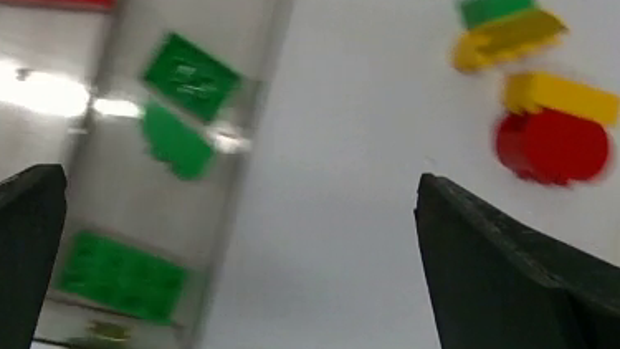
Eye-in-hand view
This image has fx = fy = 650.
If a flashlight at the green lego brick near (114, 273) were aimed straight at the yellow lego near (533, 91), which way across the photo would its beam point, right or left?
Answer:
right
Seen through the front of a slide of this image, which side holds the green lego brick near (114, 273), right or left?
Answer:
left
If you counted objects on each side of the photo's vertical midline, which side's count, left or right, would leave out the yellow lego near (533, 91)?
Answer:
left
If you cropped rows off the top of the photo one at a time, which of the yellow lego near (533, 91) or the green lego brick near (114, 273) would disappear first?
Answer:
the yellow lego
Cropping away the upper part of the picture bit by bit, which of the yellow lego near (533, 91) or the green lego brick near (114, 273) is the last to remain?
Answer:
the green lego brick
